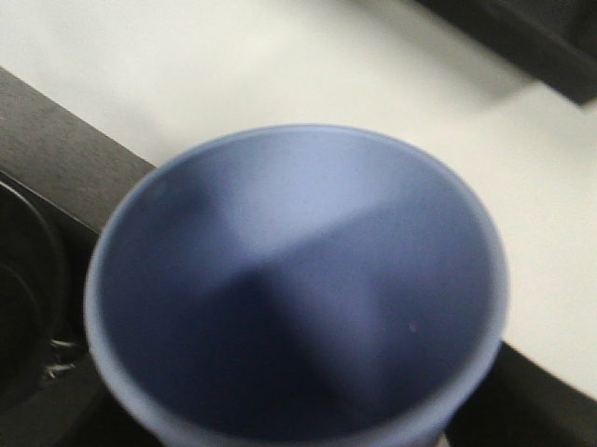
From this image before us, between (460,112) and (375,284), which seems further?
(460,112)

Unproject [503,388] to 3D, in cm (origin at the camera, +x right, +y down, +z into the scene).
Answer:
(3.3, 2.9, 7.5)

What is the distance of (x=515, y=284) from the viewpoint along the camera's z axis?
16.47 inches

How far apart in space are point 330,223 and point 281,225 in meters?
0.016

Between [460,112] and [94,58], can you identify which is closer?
[460,112]

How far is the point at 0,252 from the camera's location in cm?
30.1

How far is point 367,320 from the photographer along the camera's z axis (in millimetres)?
147

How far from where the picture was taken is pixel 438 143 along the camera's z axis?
0.351 metres

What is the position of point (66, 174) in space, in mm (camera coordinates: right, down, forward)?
(-224, -37, 438)

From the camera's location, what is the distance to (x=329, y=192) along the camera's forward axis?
148 millimetres

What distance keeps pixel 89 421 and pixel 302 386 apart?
4.04 inches

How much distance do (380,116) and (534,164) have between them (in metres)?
0.116

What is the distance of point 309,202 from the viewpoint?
0.494 feet

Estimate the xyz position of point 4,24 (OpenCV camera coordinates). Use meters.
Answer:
(-0.282, -0.180, 0.435)

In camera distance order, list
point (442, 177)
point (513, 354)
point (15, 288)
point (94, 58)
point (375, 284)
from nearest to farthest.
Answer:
point (513, 354) → point (442, 177) → point (375, 284) → point (15, 288) → point (94, 58)

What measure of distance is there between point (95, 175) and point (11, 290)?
17.2cm

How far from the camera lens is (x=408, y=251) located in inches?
5.13

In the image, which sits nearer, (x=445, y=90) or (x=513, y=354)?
(x=513, y=354)

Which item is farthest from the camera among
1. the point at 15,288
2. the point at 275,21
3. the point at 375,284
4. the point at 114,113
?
the point at 114,113

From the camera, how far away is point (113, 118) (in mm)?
467

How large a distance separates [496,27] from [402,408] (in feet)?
0.557

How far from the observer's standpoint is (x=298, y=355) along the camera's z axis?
0.528 ft

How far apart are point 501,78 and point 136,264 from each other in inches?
11.05
